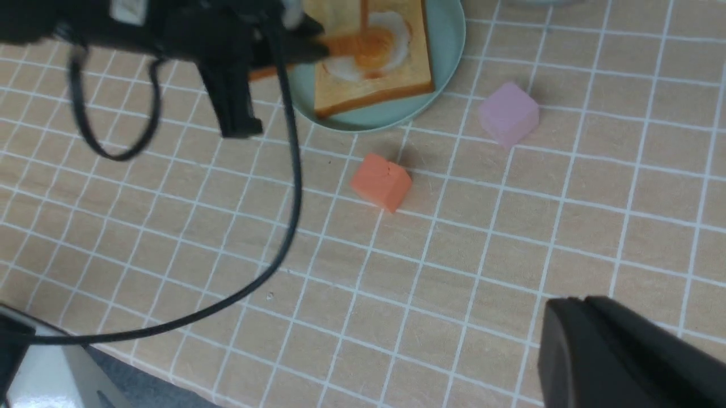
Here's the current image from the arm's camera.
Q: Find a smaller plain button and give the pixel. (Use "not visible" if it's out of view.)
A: not visible
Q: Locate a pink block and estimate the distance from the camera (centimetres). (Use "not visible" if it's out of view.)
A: (507, 113), 41.6 cm
